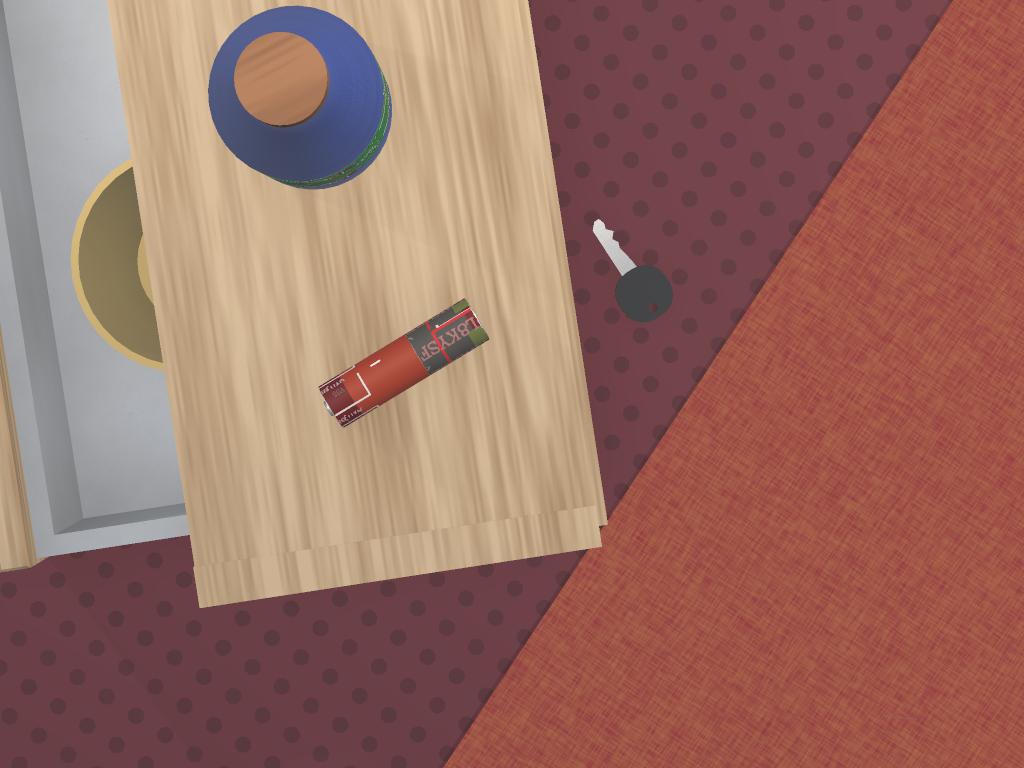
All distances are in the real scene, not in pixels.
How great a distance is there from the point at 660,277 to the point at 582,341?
47mm

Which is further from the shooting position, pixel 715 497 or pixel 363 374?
pixel 715 497

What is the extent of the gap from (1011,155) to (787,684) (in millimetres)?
383

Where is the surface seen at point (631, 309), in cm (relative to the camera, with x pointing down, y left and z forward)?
(-3.4, -5.5, 184.0)

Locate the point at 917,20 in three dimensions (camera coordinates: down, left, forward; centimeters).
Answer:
(-16.8, -18.8, 184.2)

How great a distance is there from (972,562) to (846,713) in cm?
13.1

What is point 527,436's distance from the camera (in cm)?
151.3

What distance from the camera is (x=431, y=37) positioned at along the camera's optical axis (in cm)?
150.9

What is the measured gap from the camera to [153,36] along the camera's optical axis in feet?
4.949

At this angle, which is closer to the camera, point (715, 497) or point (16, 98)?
point (16, 98)

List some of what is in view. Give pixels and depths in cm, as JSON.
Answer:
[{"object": "key", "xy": [635, 281], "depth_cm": 184.0}, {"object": "bottle", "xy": [300, 97], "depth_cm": 127.9}]

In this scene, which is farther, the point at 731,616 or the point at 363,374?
the point at 731,616

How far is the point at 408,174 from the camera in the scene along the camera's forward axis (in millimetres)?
1510

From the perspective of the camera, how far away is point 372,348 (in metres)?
1.512

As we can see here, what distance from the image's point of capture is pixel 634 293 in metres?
1.840

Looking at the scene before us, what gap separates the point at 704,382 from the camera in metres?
2.652

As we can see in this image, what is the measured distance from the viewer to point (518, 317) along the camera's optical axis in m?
1.512

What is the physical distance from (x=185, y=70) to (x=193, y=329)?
98 mm
